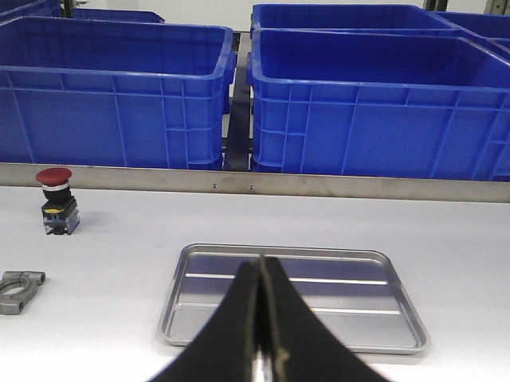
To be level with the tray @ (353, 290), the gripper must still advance 246 mm.
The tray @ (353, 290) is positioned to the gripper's right.
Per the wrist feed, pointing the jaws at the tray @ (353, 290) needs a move down.
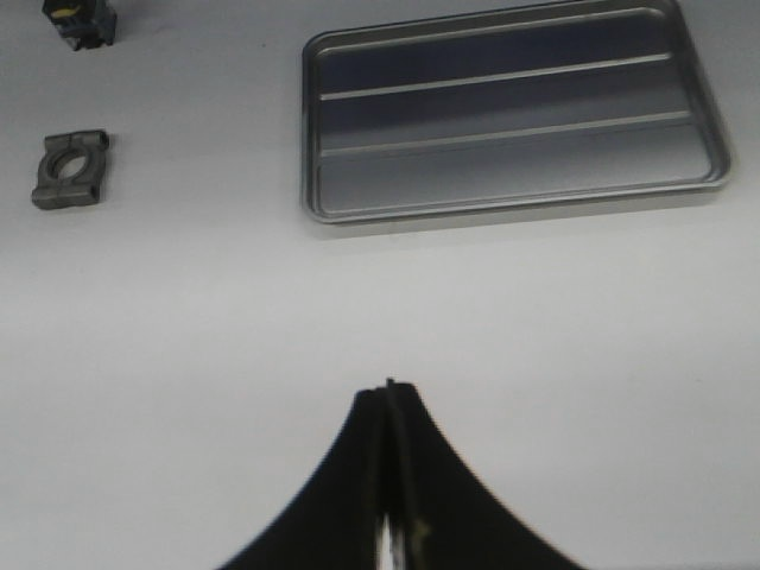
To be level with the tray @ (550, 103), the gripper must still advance 268 mm.
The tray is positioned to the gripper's right.
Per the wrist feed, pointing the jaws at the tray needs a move up.
